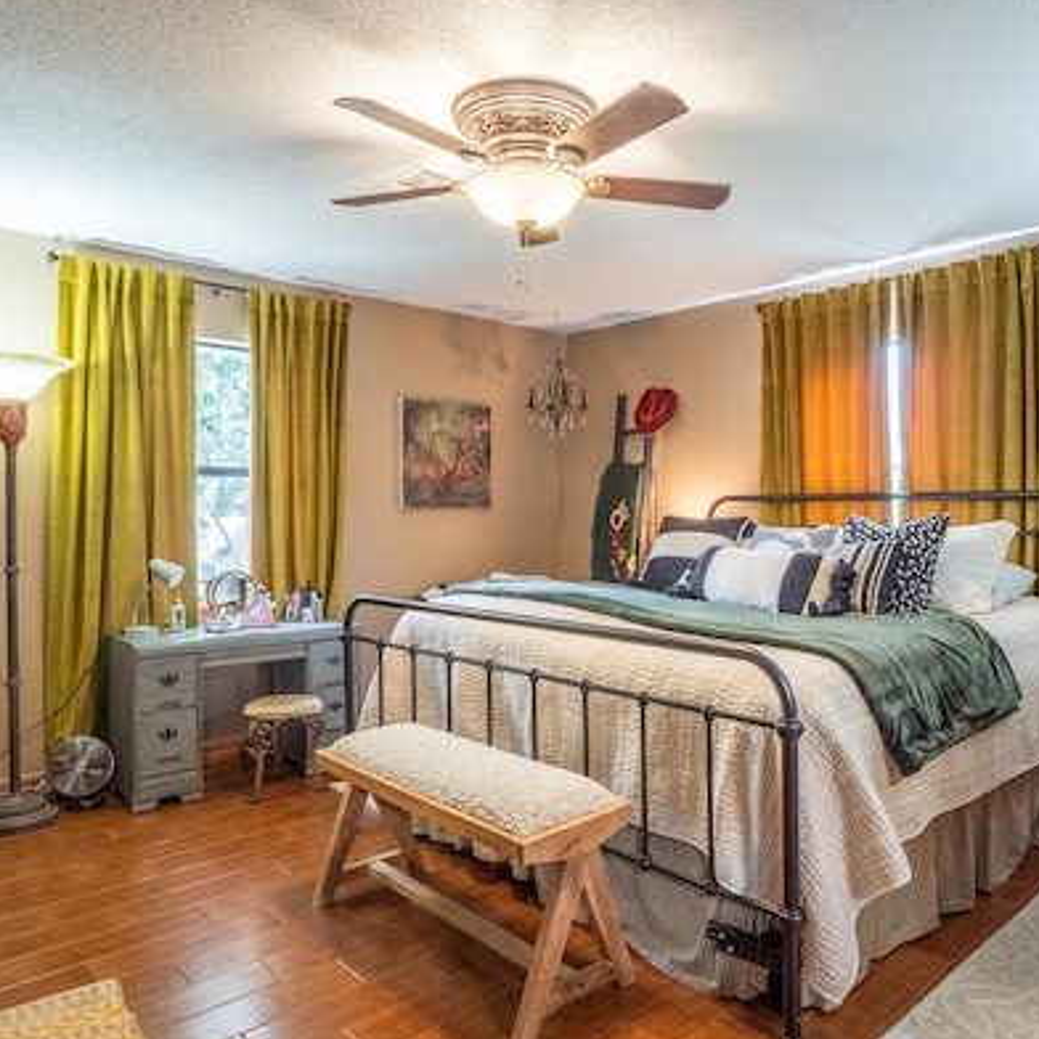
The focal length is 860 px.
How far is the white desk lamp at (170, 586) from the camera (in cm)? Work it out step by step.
Opposite edges: (154, 557), (154, 632)
Real size ≈ 33.9 cm
Size in the image = 632 - 557 = 75 px
Distance = focal length * real size / size in the image = 860 * 33.9 / 75 = 388.7 cm
